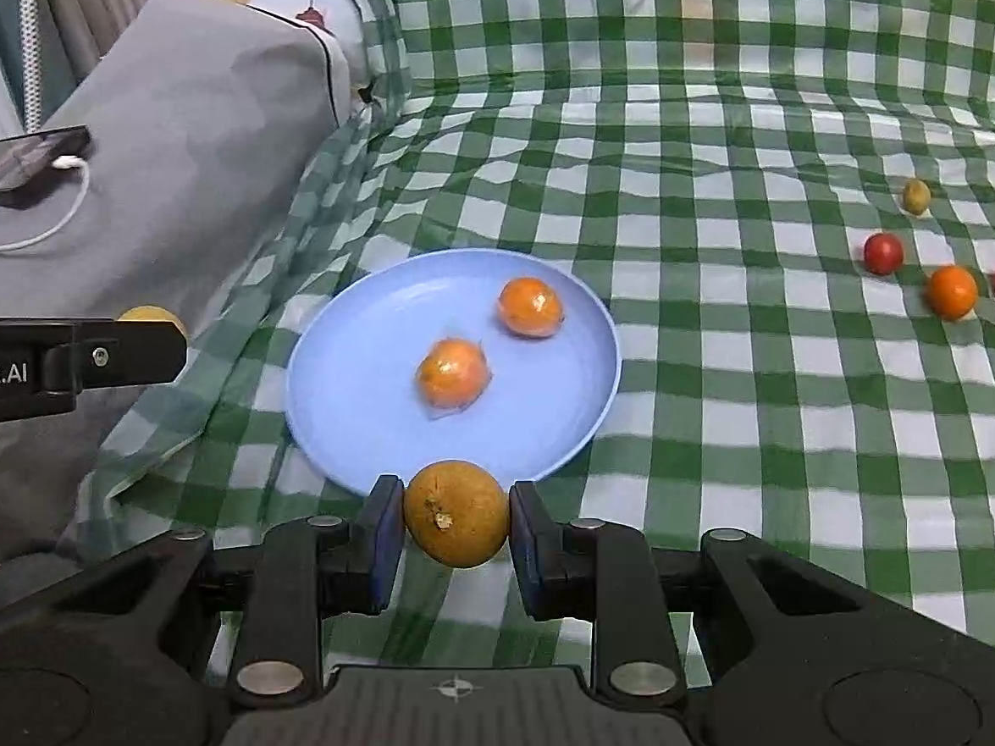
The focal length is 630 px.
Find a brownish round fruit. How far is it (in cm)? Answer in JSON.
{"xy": [457, 513], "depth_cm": 11.5}
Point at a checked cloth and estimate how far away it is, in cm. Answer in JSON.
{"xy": [718, 33], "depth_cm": 54.1}
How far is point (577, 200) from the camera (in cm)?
48.5
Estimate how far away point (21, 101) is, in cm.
77.6
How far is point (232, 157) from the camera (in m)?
0.462
